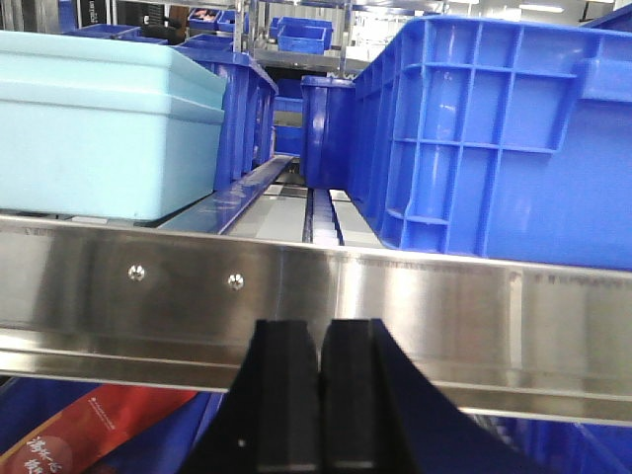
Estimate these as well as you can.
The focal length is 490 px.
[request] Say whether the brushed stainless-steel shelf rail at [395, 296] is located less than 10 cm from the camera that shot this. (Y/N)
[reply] N
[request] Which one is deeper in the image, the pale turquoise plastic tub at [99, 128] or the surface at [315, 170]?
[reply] The surface at [315, 170]
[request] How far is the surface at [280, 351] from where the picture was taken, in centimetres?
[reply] Roughly 10.0 cm
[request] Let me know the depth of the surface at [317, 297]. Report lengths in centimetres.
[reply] Roughly 27.6 cm
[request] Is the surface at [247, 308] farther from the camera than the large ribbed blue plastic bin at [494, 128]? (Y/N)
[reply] N
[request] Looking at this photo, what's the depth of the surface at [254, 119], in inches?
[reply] Roughly 29.5 in
